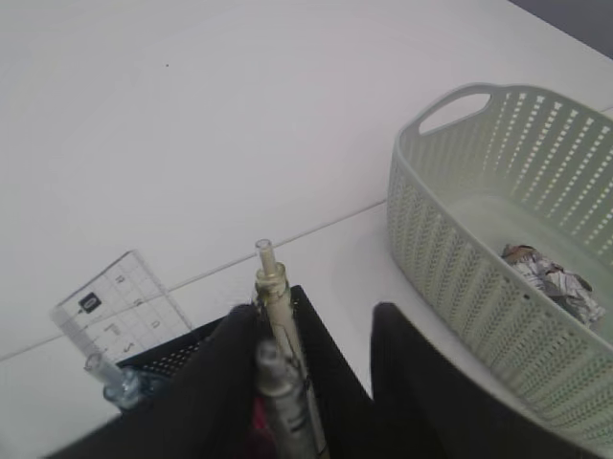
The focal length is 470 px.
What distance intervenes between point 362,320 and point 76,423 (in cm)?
16.9

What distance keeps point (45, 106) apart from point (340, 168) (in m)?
0.269

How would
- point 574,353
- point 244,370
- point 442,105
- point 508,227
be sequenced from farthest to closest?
point 508,227, point 442,105, point 574,353, point 244,370

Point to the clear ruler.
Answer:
(119, 310)

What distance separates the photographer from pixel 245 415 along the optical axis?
10.3cm

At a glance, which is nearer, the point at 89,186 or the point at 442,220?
the point at 442,220

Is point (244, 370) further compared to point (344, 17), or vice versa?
point (344, 17)

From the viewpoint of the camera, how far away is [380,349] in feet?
0.349

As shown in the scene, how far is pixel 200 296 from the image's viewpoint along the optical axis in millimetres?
304

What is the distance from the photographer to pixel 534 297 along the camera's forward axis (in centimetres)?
21.2

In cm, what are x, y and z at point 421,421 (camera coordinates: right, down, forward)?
(1.8, 3.3, 7.6)

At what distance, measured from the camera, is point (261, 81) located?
0.479 meters

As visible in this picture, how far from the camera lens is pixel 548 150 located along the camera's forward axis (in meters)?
0.338

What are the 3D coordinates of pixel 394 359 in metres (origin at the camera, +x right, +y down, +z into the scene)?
(0.017, 0.029, 0.095)

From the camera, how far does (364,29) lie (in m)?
0.573

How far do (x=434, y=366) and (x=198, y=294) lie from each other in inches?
9.42

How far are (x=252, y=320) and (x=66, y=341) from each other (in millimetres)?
219

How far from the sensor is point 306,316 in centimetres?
18.7

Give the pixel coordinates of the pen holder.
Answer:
[183,356]
